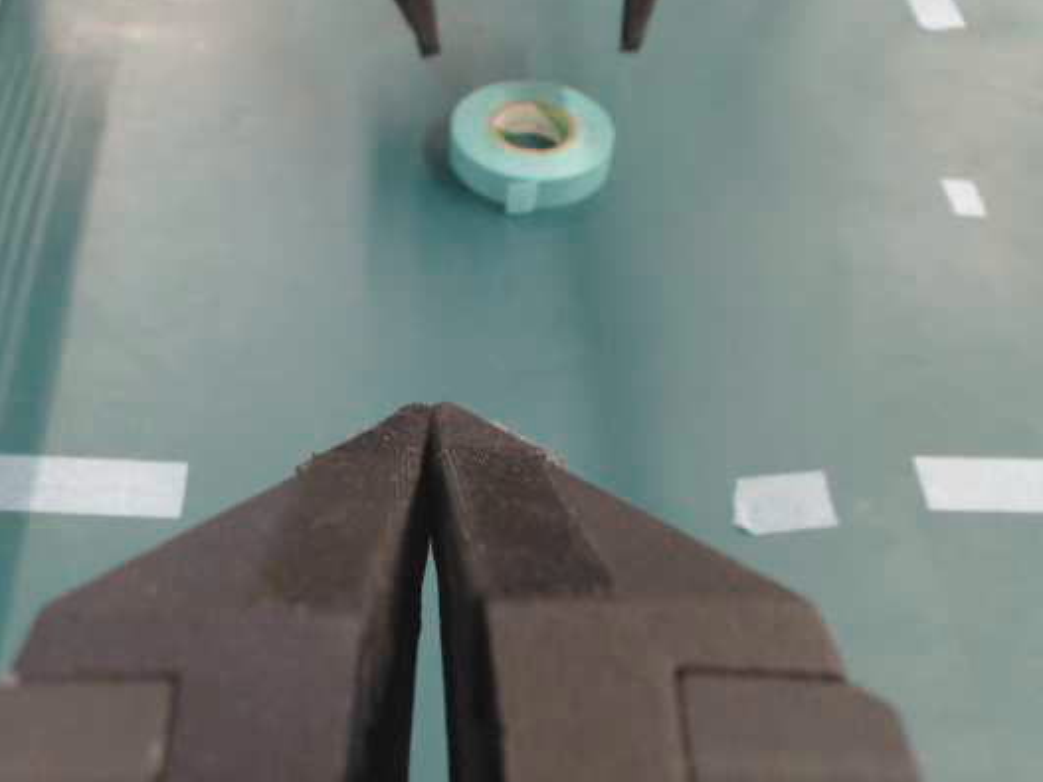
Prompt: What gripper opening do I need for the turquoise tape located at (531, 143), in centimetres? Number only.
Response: 5.2

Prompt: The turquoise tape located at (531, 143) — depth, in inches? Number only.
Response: 16.6

